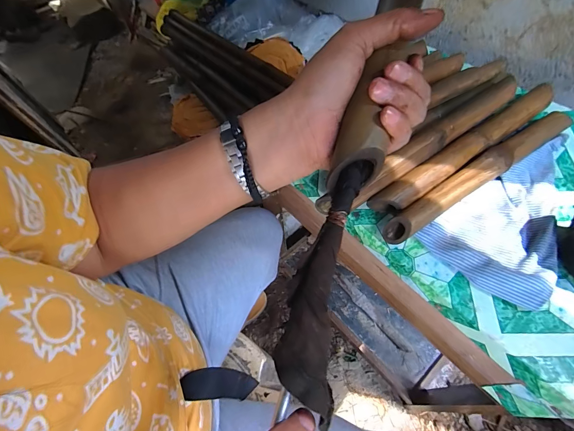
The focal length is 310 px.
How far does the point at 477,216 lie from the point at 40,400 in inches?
17.91

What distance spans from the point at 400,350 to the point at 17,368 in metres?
0.83

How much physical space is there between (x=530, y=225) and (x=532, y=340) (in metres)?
0.14

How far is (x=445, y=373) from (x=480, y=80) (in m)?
0.73

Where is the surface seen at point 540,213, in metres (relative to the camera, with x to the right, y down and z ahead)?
(0.322, -0.003, 0.393)

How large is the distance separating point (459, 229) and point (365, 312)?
51.4cm

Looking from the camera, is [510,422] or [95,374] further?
[510,422]

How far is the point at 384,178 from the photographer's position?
38.1 cm

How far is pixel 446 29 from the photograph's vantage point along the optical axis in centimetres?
63.6

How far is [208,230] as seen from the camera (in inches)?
21.62

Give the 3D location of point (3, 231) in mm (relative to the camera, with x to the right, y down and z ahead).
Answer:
(-178, 10, 194)

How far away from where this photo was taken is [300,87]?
20.4 centimetres

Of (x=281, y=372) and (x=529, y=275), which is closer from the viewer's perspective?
(x=281, y=372)

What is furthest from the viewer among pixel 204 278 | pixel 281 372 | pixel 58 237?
pixel 204 278

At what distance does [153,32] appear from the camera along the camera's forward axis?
150.6 cm

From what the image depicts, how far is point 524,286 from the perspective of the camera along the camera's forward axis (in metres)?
0.34

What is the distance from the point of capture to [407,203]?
37.6 cm

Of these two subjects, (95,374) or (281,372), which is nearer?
(281,372)

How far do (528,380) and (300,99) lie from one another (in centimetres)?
37.9

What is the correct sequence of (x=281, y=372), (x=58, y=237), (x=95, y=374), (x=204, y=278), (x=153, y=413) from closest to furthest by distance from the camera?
(x=281, y=372) < (x=95, y=374) < (x=58, y=237) < (x=153, y=413) < (x=204, y=278)

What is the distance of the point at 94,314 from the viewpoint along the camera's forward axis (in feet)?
0.71

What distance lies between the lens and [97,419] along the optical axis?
20.1cm

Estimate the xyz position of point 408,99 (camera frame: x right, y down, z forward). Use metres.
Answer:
(0.077, -0.073, 0.194)
